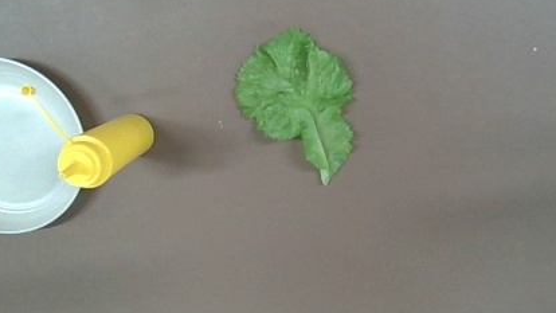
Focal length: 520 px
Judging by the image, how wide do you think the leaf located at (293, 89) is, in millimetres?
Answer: About 140 mm
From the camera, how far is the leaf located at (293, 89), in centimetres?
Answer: About 55.9 cm
